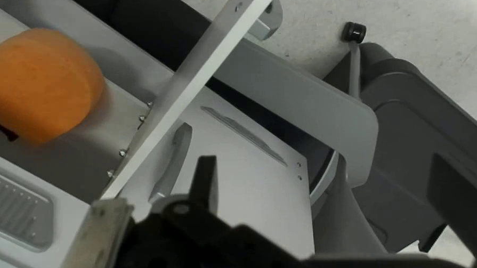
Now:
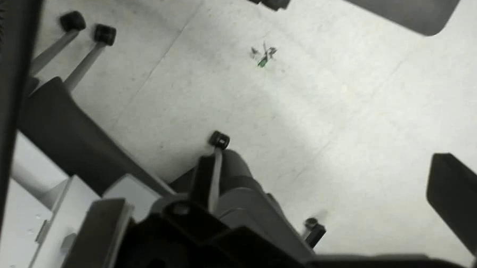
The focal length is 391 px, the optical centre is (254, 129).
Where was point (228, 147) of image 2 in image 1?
[366, 39]
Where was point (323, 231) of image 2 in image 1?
out of view
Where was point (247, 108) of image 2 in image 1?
out of view
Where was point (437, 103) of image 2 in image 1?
out of view
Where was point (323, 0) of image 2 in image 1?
out of view
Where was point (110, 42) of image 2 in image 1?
out of view
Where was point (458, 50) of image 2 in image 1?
out of view
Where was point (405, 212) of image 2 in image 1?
out of view
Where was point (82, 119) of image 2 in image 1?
[176, 5]
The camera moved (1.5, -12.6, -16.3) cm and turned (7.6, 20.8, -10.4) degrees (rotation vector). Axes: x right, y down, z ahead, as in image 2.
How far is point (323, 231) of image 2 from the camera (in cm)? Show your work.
Match in image 1: out of view, so can't triangulate
Depth: about 142.0 cm
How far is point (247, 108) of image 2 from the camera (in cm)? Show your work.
Match in image 1: out of view, so can't triangulate
Depth: about 121.2 cm
